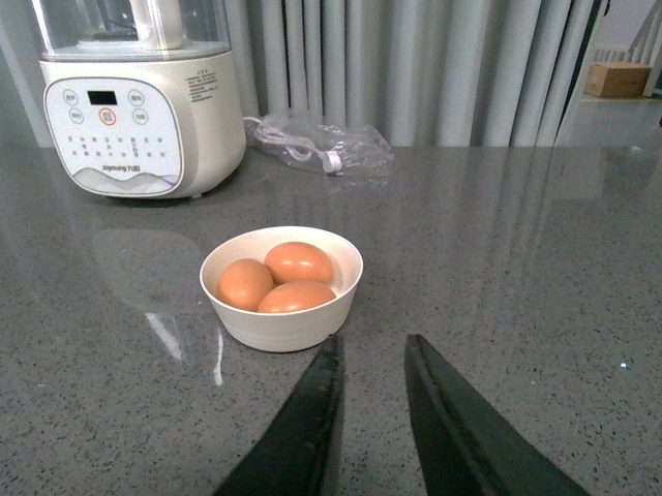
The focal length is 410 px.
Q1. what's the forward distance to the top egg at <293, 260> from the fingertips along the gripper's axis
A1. Roughly 0.195m

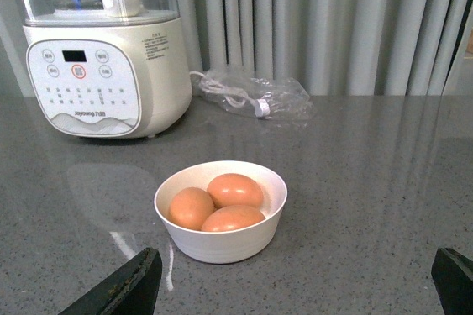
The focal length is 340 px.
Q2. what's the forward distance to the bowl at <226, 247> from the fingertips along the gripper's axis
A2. Roughly 0.127m

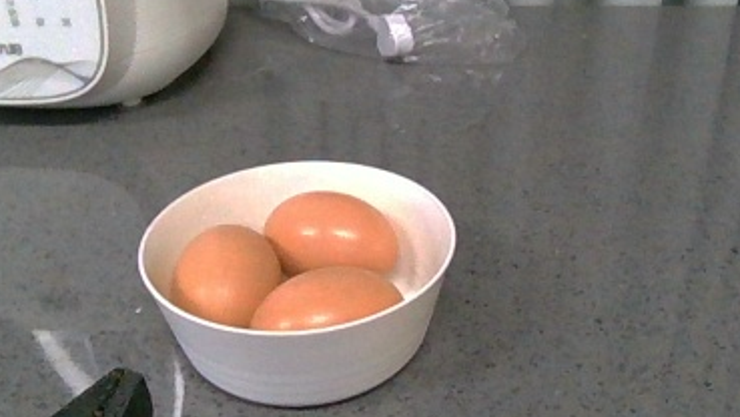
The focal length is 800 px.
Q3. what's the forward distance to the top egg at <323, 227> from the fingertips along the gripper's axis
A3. Roughly 0.194m

